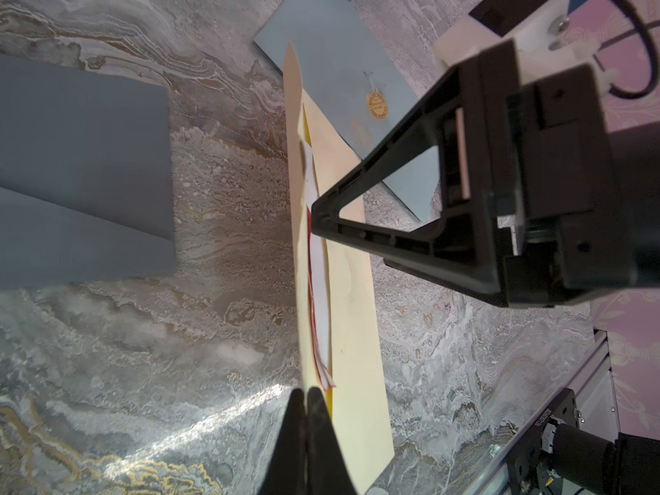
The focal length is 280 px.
Distance of the marble counter seen at [214, 411] from the lens? Tell me briefly.
Looks like 17.6 cm.
distance from camera to the point at [170, 214]? Tell me briefly.
I'd estimate 16.4 cm.
The point at [43, 455] is how far from the camera? Tell me briefly.
Close to 12.8 cm.
Camera-to-point at [343, 443] range? Tell me briefly.
It's roughly 21.1 cm from the lens.
Would the point at [181, 468] be more than 10 cm from the camera in this shot?
yes
Looking at this photo, is the point at [393, 477] or the point at [74, 366] farther from where the picture was taken? Tell me briefly.
The point at [393, 477].
Looking at this photo, what's the depth of the point at [485, 232]? Tell me briefly.
About 7.7 cm.
Let me check the distance from the point at [43, 455] to the point at [393, 477]. Tell me briefly.
roughly 26.2 cm
